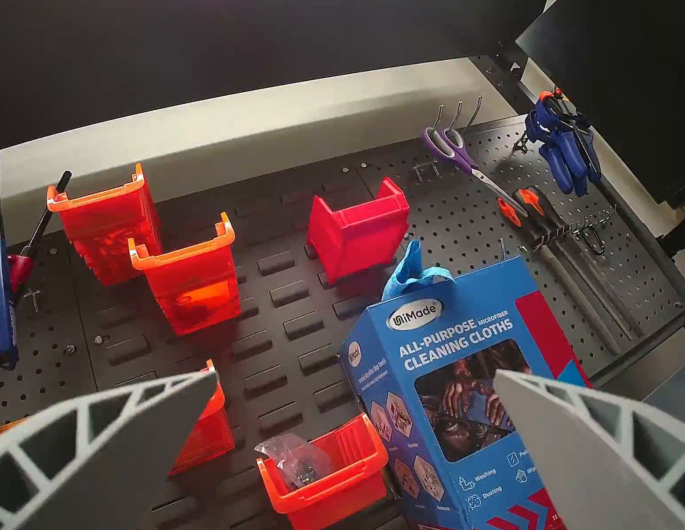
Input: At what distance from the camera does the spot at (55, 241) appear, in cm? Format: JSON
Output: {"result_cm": 57.3}
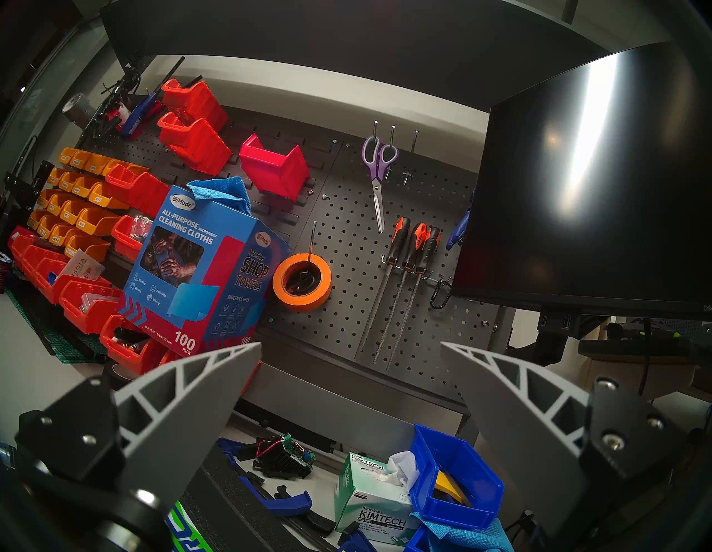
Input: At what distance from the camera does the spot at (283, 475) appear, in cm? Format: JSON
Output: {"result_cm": 41.8}
